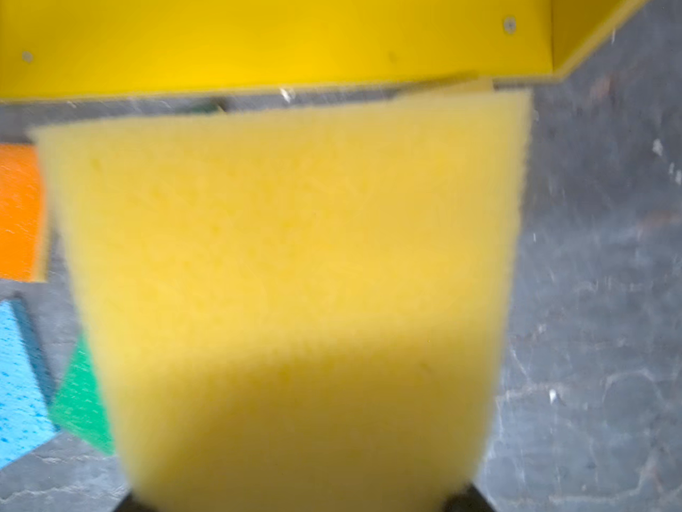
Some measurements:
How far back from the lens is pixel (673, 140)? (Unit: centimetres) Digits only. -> 28.7
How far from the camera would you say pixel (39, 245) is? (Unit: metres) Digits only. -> 0.294
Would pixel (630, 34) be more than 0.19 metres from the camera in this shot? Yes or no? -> Yes.
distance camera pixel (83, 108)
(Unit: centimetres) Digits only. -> 31.4
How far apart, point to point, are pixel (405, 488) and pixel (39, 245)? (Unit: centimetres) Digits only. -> 36.3
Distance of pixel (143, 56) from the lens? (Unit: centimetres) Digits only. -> 30.1
